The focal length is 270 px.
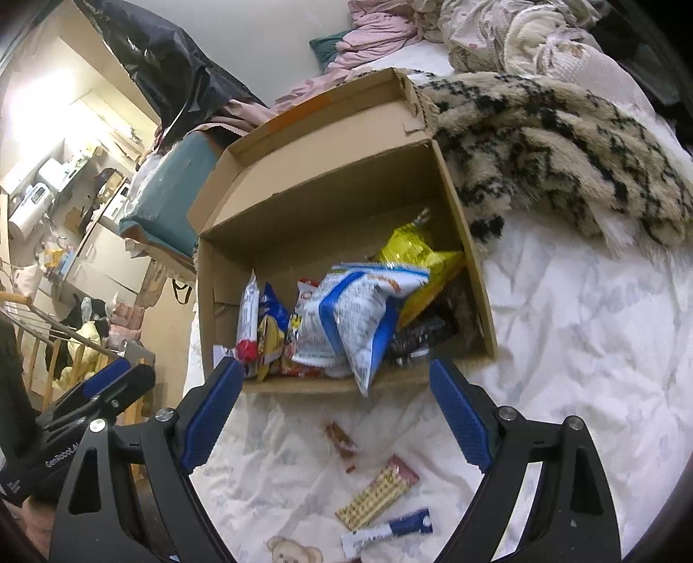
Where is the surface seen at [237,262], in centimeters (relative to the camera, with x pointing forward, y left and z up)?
(34.7, 13.4, 3.5)

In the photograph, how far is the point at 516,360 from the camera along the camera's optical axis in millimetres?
197

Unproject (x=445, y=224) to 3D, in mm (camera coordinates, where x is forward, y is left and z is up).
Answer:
(268, -120, 69)

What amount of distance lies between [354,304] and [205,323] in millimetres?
188

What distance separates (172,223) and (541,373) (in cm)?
70.7

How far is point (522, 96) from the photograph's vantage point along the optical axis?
0.557 ft

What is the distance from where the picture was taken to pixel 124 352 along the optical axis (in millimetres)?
1253

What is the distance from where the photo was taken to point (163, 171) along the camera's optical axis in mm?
536

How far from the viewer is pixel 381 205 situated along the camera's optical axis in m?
0.29

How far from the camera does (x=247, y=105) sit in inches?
27.74

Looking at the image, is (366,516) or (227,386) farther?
(366,516)

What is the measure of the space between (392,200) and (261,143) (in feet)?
0.78

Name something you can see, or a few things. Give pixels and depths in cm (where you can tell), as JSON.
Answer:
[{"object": "furry black-and-beige blanket", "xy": [558, 143]}, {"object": "small brown candy", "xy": [339, 438], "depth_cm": 25.0}, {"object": "open cardboard box", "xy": [471, 268], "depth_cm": 17.9}, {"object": "tan patterned bar", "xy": [376, 493], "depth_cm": 19.7}, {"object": "yellow bag", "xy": [415, 256], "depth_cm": 21.4}]

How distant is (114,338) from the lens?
5.158 ft

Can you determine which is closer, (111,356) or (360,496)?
(360,496)

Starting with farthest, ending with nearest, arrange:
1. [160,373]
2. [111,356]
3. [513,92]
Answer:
[160,373] → [111,356] → [513,92]

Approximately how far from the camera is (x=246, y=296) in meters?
0.28

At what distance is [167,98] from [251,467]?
1.14 m
